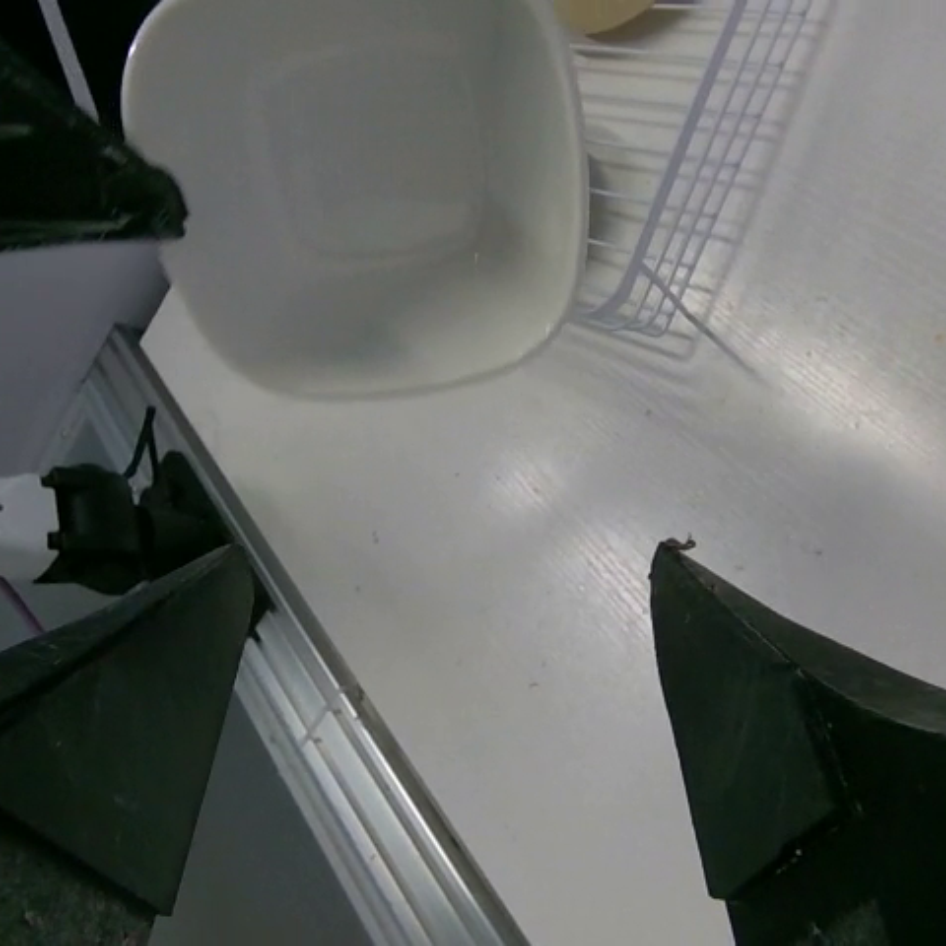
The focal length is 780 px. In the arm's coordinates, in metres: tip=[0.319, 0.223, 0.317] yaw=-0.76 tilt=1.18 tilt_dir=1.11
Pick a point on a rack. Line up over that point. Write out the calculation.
Rack: at (688, 87)
Spot straight below the gripper: (817, 606)
Offset right in the image ~ -0.047 m
Offset up in the image ~ 0.315 m
Image right, in the arm's axes = (cos(yaw), sin(yaw)) = (cos(-0.76), sin(-0.76)) = (0.725, -0.689)
Image up, in the arm's axes = (-sin(yaw), cos(yaw)) = (0.689, 0.725)
Move = offset right * image right + offset up * image up = -0.047 * (0.725, -0.689) + 0.315 * (0.689, 0.725) = (0.183, 0.261) m
New position = tip + move = (0.319, 0.223) + (0.183, 0.261) = (0.502, 0.484) m
Length of the move = sqrt(0.183**2 + 0.261**2) = 0.319 m
Lined up already (within 0.02 m)? 0.319 >= 0.02, so no
